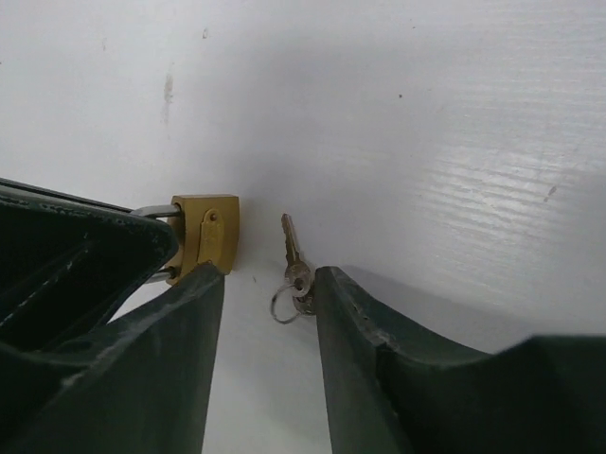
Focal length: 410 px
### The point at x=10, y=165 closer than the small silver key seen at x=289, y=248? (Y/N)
N

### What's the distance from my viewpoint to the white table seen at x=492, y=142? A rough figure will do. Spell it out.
one hundred thirty-one millimetres

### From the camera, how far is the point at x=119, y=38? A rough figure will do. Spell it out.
two hundred thirty-eight millimetres

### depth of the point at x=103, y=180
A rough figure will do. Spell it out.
two hundred forty-six millimetres

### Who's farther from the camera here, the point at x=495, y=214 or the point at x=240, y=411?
the point at x=240, y=411

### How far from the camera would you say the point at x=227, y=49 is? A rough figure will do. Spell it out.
one hundred ninety-one millimetres

